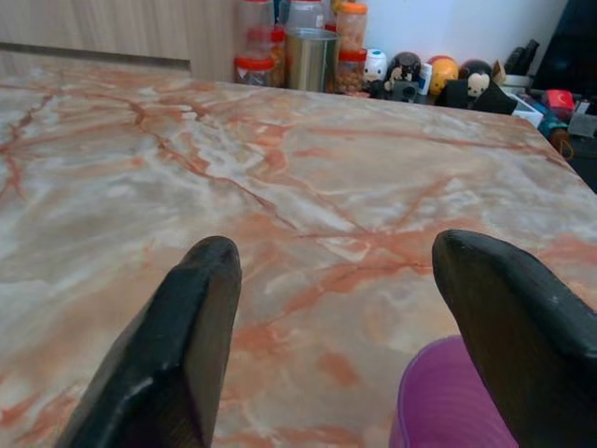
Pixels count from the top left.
The z-distance from the camera to the spot at pixel column 543, row 63 is 42.7 inches.
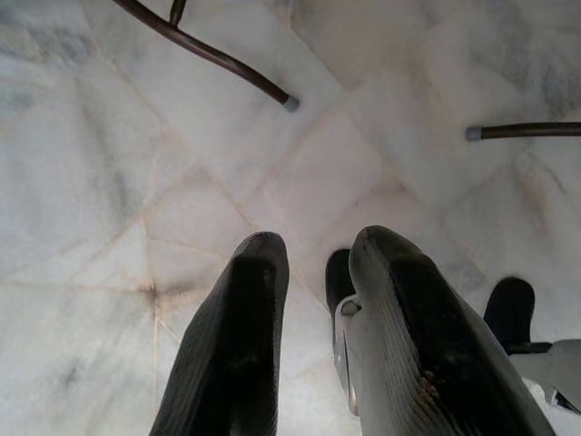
The z-distance from the camera to the spot at pixel column 546, row 173 is 26.7 inches.
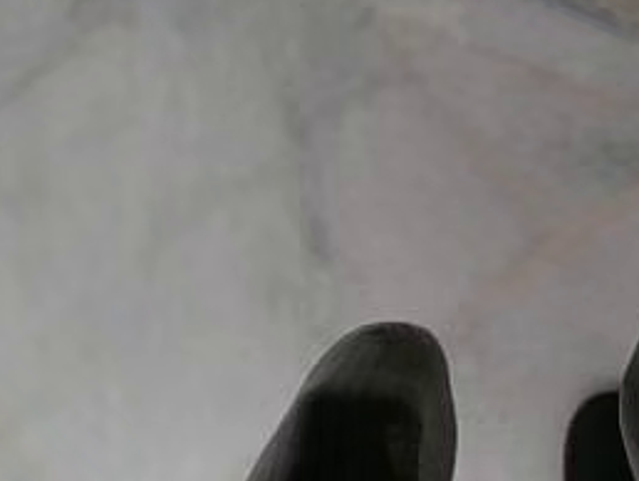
The z-distance from the camera to the spot at pixel column 333, row 283 is 27.5 inches.
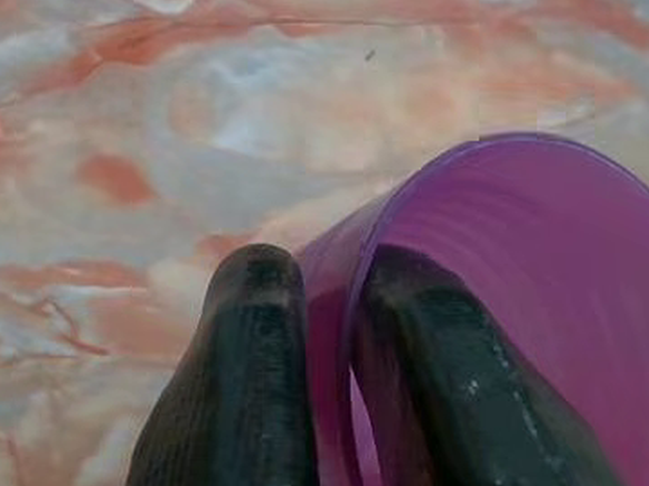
The z-distance from the camera to the purple plastic cup at column 573, row 338 is 5.8 inches.
